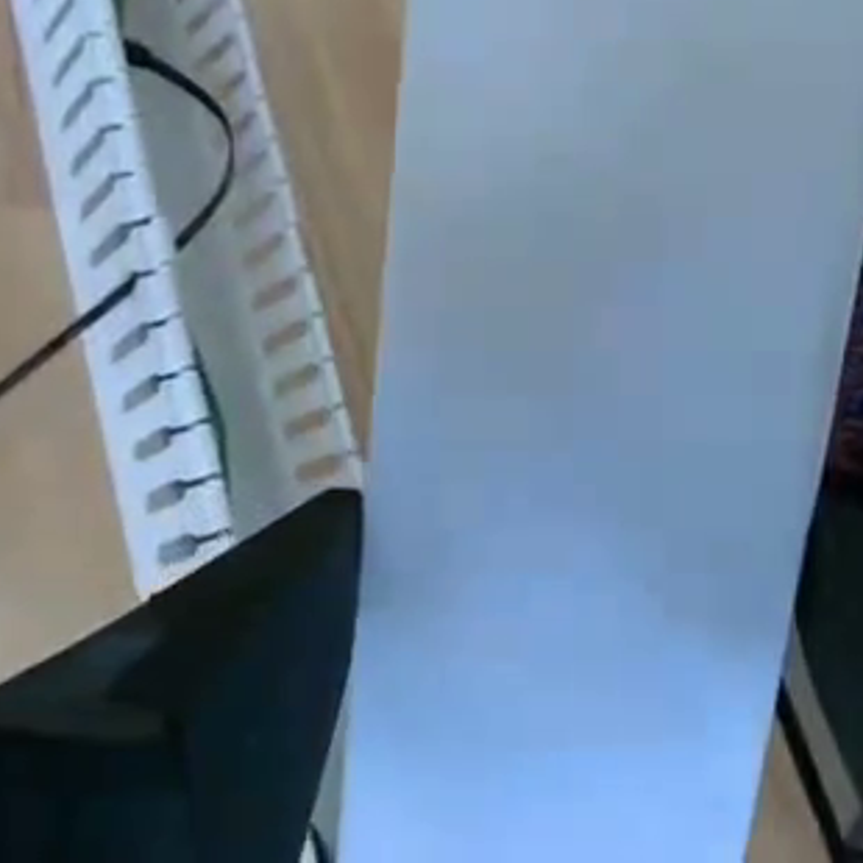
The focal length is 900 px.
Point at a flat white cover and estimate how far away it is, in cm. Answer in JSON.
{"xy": [638, 279], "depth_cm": 9.3}
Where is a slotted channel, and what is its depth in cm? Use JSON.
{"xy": [165, 377], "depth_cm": 23.0}
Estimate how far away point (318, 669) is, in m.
0.088
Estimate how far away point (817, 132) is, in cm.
9.0
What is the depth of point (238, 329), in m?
0.294
